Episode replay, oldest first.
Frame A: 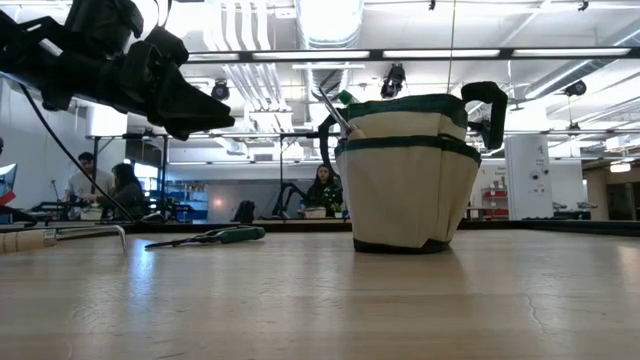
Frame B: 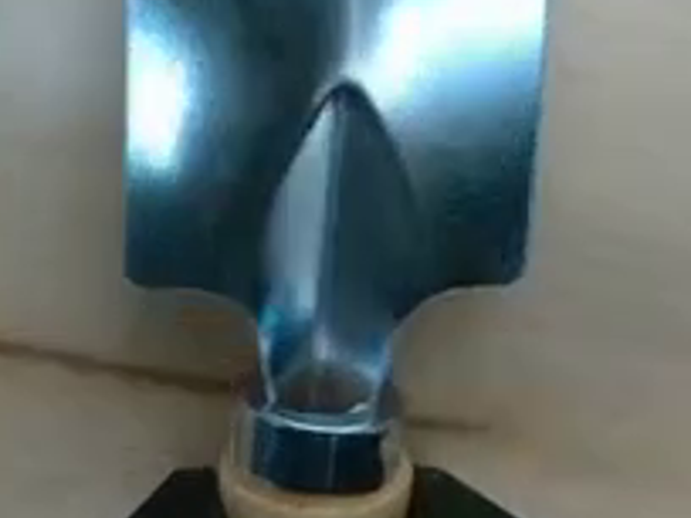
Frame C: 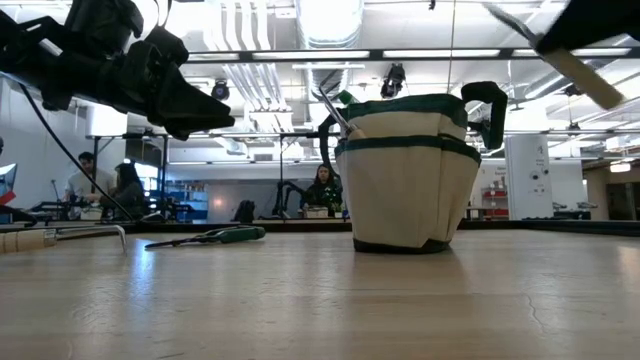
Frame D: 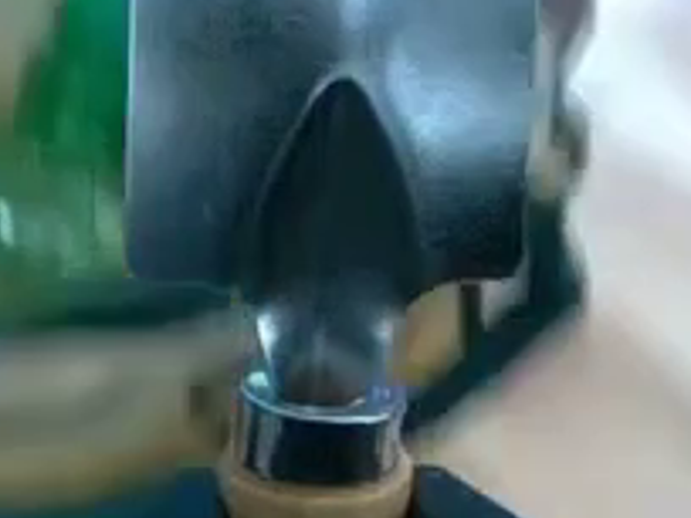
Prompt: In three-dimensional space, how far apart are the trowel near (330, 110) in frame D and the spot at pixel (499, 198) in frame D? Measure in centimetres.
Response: 1.6 centimeters.

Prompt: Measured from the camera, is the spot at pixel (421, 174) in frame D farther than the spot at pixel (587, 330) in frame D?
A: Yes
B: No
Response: B

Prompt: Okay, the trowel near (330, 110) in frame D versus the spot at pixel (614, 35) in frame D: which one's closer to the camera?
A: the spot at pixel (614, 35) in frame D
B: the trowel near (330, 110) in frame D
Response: B

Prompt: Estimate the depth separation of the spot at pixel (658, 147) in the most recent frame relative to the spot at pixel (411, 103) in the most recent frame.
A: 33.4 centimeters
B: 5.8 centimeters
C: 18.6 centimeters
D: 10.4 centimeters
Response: A

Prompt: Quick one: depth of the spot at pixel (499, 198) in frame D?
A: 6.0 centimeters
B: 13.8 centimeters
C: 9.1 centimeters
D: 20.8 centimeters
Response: C

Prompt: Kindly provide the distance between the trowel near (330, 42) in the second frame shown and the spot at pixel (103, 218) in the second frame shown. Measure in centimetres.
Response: 2.3 centimeters.

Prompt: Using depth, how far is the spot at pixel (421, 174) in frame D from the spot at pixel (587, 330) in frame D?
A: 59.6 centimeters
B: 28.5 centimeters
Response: B

